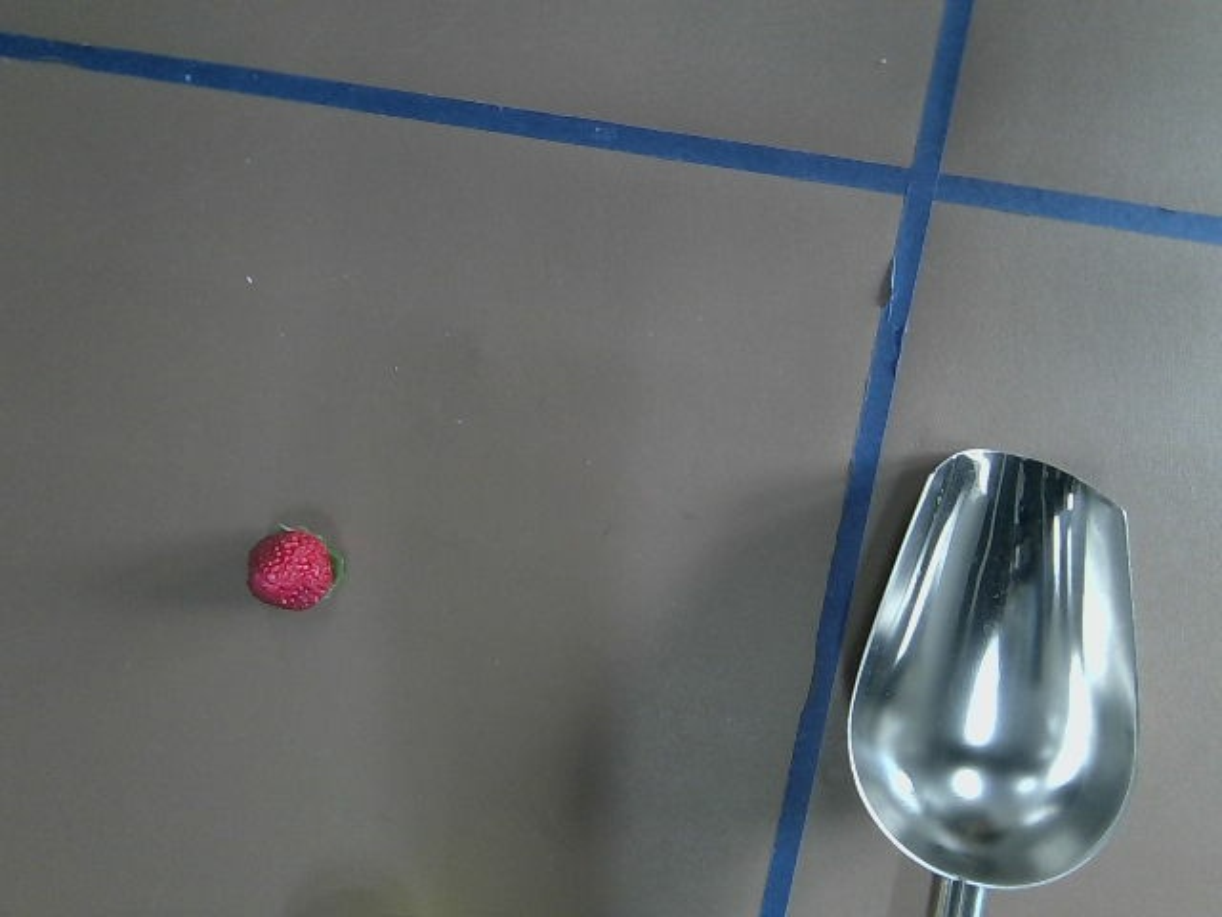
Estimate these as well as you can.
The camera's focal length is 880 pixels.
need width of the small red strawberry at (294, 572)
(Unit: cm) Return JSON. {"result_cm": 3.1}
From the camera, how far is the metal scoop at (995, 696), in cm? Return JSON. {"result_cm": 31.5}
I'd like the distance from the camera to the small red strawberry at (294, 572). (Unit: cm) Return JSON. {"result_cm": 33.6}
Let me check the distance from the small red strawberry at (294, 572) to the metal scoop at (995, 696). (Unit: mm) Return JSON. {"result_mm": 263}
